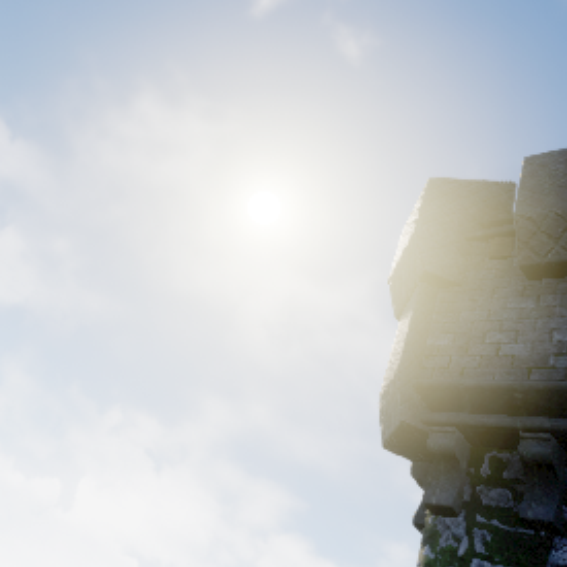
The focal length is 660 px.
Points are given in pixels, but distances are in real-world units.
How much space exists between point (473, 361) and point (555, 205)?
2201 millimetres

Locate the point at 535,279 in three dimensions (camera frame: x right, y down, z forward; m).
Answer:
(2.98, -0.23, 9.16)

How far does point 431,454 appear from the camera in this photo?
8.69 metres

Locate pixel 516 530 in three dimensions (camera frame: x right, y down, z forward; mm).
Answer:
(2190, 2296, 7995)

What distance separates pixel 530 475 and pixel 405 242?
12.1ft

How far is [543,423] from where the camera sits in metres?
8.05

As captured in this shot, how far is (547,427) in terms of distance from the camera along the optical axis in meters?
8.01

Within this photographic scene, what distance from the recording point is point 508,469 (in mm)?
8431

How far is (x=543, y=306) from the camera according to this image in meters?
8.87

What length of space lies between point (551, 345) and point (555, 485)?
4.80 feet

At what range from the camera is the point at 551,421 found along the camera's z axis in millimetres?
8010

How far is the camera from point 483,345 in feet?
29.4

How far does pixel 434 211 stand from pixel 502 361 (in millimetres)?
2562

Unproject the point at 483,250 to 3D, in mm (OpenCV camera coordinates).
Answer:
(2622, -631, 9931)

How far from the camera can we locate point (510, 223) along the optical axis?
10.1 metres

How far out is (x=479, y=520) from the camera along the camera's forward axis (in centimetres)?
825

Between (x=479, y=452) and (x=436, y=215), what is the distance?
10.8ft
